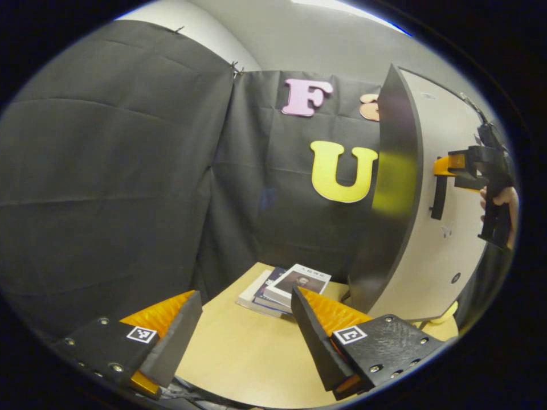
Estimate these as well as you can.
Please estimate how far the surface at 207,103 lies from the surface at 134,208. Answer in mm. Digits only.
674

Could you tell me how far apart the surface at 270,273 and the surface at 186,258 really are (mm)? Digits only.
410

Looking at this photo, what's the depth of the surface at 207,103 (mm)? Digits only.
751

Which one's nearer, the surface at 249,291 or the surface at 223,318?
surface at 223,318

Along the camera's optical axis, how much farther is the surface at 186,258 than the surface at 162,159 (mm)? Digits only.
146

